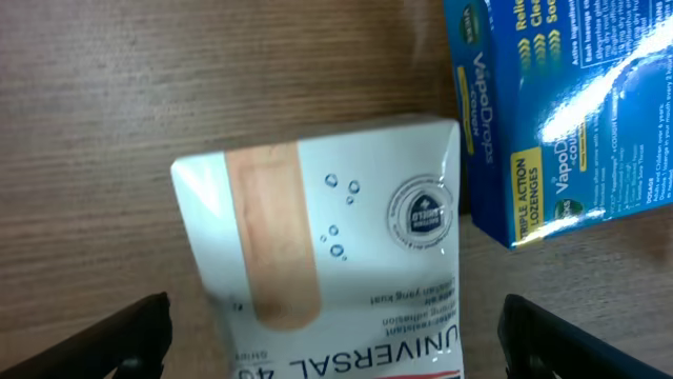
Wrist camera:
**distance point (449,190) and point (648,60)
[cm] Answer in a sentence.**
Between point (449,190) and point (648,60), the distance is 7.6 cm.

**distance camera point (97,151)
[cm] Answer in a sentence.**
The depth at point (97,151) is 12.5 cm.

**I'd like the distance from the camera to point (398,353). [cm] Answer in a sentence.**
Seen from the camera, point (398,353) lies at a depth of 10.6 cm.

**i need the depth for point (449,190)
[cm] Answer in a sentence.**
The depth of point (449,190) is 9.7 cm.

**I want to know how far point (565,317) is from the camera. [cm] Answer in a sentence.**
Along the camera's viewing axis, point (565,317) is 16.4 cm out.

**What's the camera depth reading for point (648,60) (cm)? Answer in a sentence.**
Seen from the camera, point (648,60) lies at a depth of 10.5 cm.

